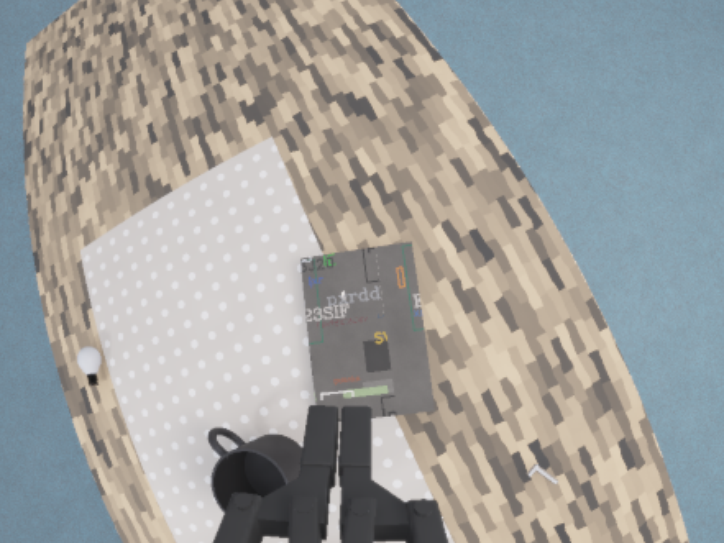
Prompt: What distance separates the mug at (x=253, y=466) from the camera? (Unit: cm) A rough figure will do.
Response: 48 cm

Prompt: Compute the depth of the hex key at (x=542, y=473) in camera coordinates. (Unit: cm) A rough figure will do.
Response: 43 cm

Prompt: I'm wondering how far the spot at (x=36, y=297) is from the mug at (x=253, y=466). (Unit: cm) A rough figure will do.
Response: 183 cm

